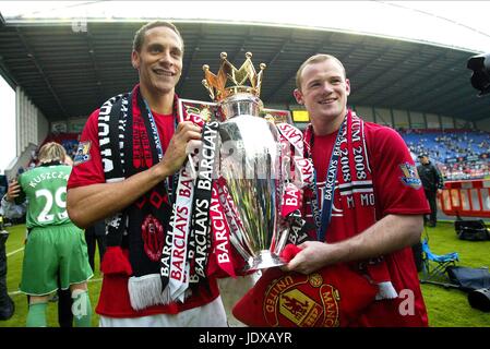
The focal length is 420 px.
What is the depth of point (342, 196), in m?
1.577
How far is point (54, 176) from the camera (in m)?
3.430
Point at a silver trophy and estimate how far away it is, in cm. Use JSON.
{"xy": [249, 164], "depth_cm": 132.2}
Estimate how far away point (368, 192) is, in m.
1.537
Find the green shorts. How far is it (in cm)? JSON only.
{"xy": [55, 260], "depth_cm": 326.9}
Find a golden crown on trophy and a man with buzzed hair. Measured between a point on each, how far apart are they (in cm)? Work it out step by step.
Golden crown on trophy: pixel (234, 79), depth ≈ 151.1 cm
Man with buzzed hair: pixel (360, 196), depth ≈ 154.7 cm
Difference across the image ≈ 63.4 cm
Depth difference = 154.7 - 151.1 = 3.6 cm
Straight-line distance = √(difference across the image² + depth difference²) = √(63.4² + 3.6²) = 63.5 cm
